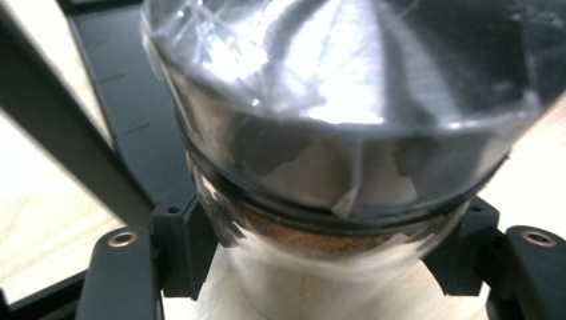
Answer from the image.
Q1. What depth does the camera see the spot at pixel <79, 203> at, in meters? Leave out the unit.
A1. 0.146

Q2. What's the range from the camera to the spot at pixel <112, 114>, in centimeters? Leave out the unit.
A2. 17.7

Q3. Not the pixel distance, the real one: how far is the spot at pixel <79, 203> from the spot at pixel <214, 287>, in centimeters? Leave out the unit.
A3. 8.3

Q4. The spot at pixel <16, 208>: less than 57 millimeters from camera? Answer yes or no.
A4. No.

